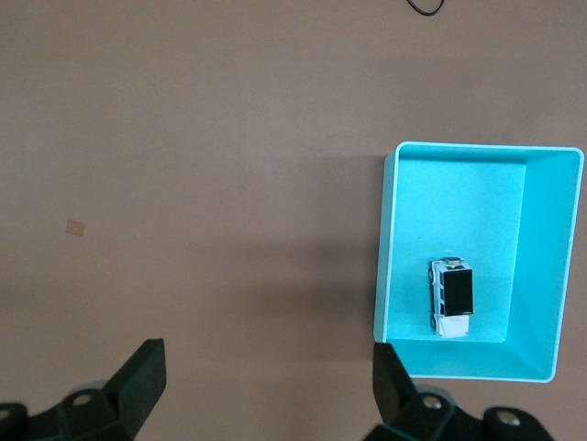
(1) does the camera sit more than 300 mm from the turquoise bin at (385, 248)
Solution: Yes
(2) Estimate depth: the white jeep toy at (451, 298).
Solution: 525 mm
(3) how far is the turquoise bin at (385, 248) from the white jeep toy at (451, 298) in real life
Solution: 132 mm
